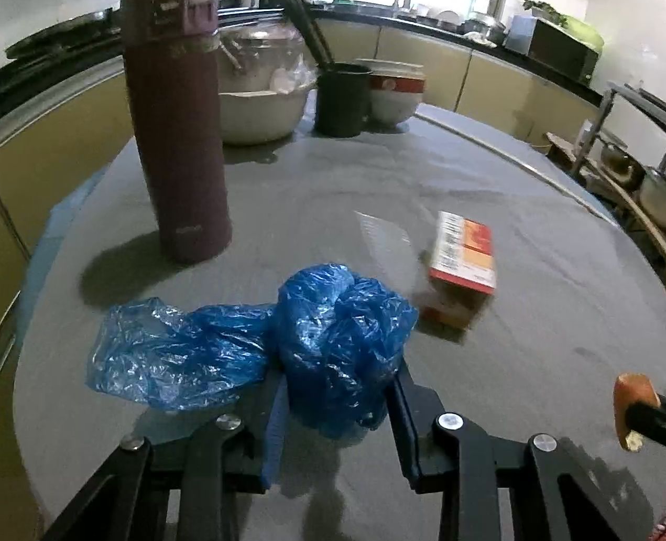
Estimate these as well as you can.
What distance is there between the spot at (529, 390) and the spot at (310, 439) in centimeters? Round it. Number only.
17
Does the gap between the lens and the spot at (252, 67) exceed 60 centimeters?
no
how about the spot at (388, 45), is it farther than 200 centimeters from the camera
no
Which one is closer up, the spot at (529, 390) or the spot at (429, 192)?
spot at (529, 390)
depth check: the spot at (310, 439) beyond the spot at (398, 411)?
yes
